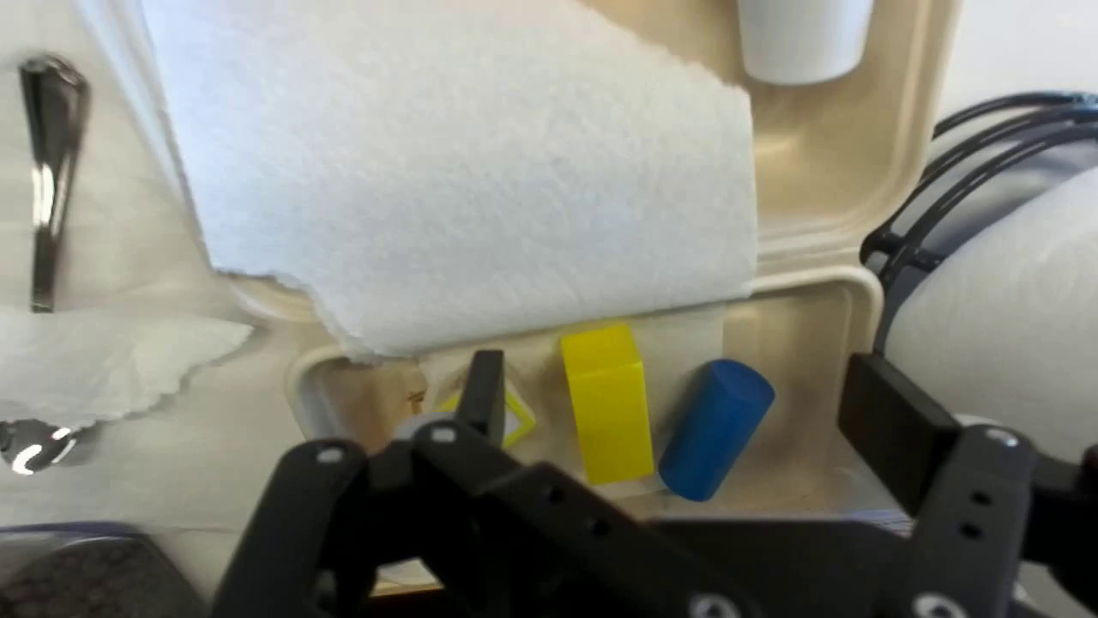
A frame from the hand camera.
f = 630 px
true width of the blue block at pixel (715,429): 3.4 centimetres
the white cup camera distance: 18.9 centimetres
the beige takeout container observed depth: 23.0 centimetres
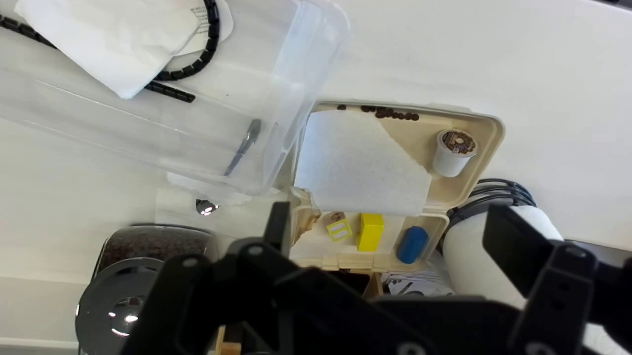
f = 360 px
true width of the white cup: 4.3 centimetres
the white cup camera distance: 43.7 centimetres
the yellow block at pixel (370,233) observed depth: 52.4 centimetres
